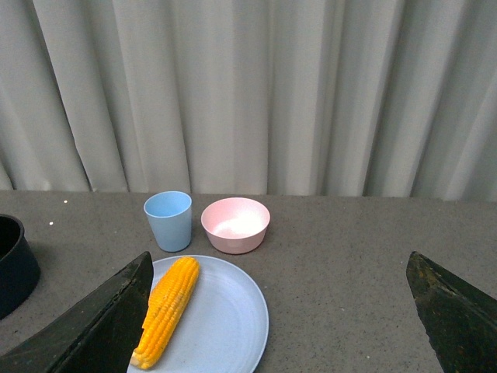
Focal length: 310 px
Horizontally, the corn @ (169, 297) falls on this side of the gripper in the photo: left
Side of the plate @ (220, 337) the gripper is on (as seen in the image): right
